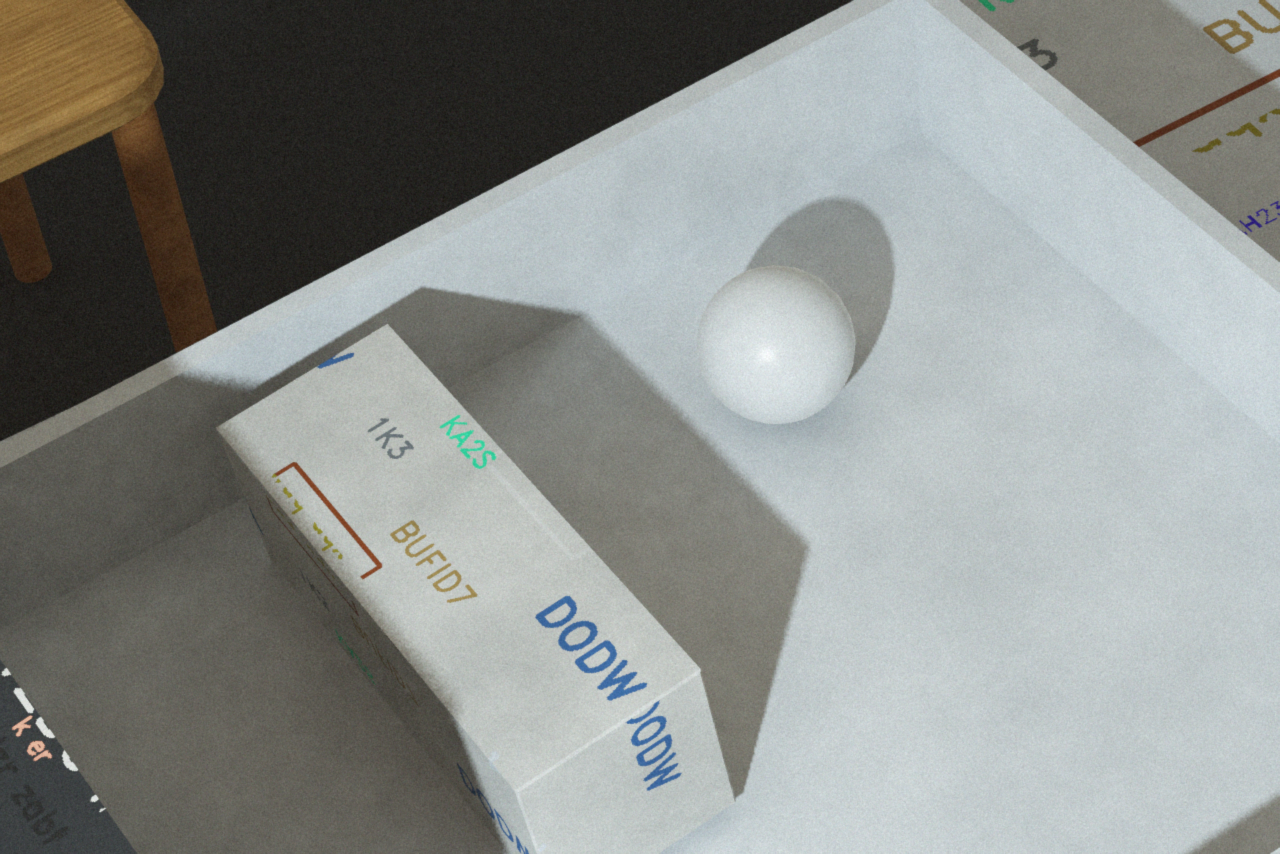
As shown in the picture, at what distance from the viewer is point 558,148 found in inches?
98.92

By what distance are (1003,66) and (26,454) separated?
1.243ft

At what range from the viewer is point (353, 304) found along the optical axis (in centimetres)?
119.6

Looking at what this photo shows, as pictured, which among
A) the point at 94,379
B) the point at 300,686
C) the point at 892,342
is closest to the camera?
the point at 300,686

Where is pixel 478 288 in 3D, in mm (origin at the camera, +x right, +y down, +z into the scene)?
(-59, -50, 1228)

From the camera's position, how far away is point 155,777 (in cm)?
114.0

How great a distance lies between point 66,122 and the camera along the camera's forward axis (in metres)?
1.891

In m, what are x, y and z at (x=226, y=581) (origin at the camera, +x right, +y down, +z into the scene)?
(-0.147, 0.055, 1.197)

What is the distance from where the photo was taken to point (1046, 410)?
1.212 m

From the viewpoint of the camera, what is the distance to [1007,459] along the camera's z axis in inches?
47.17

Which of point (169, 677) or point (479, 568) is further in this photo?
point (169, 677)

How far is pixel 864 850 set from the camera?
1.090 meters

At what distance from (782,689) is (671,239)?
21.1 cm

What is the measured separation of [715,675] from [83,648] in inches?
8.81

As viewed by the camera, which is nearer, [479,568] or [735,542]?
[479,568]

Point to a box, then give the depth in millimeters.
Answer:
(478, 610), 1076 millimeters

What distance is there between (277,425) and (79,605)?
113 mm

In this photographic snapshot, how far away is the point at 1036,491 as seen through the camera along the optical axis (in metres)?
1.187
